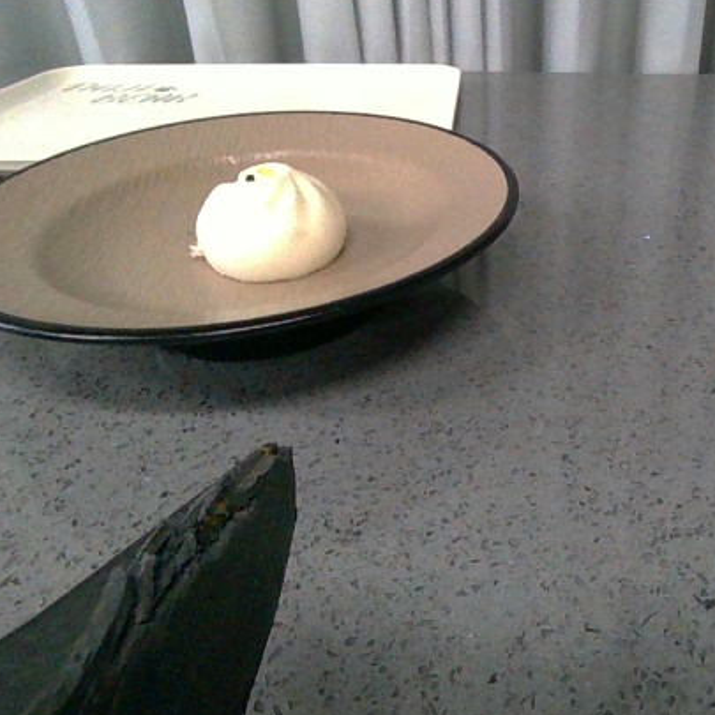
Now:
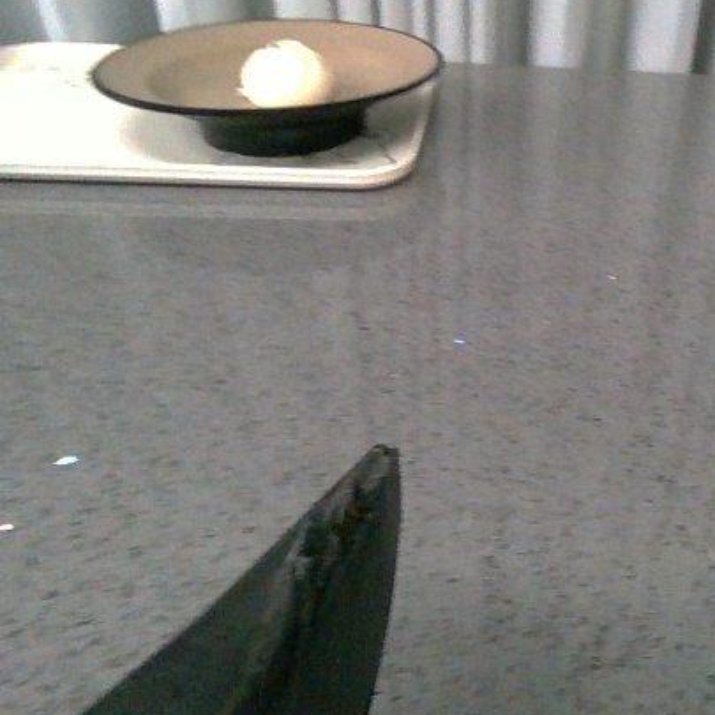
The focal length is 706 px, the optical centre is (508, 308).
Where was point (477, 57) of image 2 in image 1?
[494, 65]
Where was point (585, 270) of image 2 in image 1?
[619, 236]
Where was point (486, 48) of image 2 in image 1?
[503, 56]
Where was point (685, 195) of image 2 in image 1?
[706, 173]
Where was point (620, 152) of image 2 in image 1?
[639, 141]
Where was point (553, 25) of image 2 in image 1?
[566, 34]
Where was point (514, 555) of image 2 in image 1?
[584, 457]
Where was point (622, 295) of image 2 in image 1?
[656, 255]
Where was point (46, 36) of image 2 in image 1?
[84, 62]
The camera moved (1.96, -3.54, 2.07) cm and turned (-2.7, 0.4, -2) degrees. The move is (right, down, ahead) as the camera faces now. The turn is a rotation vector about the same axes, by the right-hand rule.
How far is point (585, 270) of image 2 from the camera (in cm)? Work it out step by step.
In image 1: (619, 236)
Lens distortion: small
Without the rotation = (619, 236) rotated by (2.7, -0.4, 2) degrees = (618, 206)
Shift in y = 206 − 270 = -64 px
Pixels from centre = 206 − 308 = -102 px
Depth = (focal length × move down − pixels from centre × move ahead) ÷ shift = (706 × (-3.54) − (-102) × 2.07) ÷ (-64) = (-2499.24 − (-211.14)) ÷ (-64) = -2288.1 ÷ (-64) = 35.8 cm
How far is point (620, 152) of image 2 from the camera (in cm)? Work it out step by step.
In image 1: (639, 141)
Lens distortion: small
Without the rotation = (639, 141) rotated by (2.7, -0.4, 2) degrees = (642, 110)
Shift in y = 110 − 152 = -42 px
Pixels from centre = 110 − 308 = -198 px
Depth = (focal length × move down − pixels from centre × move ahead) ÷ shift = (706 × (-3.54) − (-198) × 2.07) ÷ (-42) = (-2499.24 − (-409.86)) ÷ (-42) = -2089.38 ÷ (-42) = 49.7 cm
